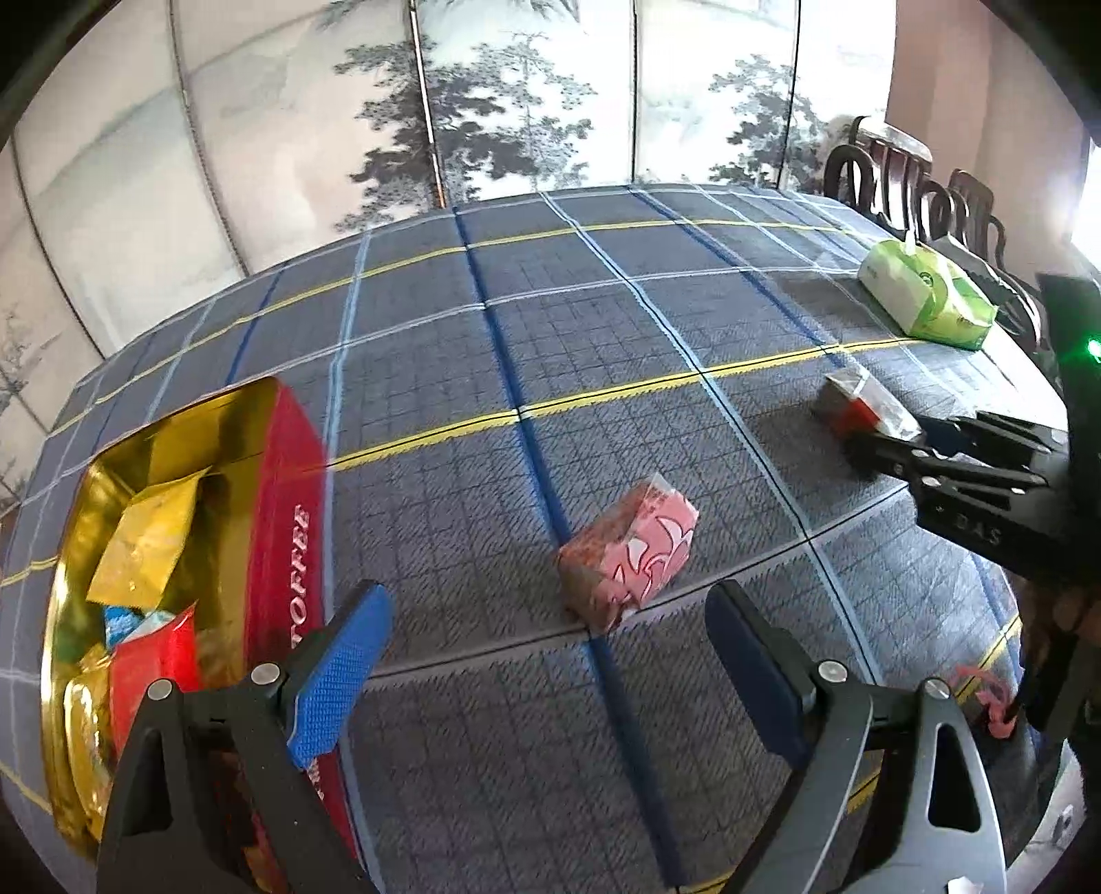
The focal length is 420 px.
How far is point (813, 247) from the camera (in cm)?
34.6
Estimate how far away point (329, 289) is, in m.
0.316
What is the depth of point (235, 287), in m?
0.367
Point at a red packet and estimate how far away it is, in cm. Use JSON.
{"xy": [628, 553], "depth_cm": 12.8}
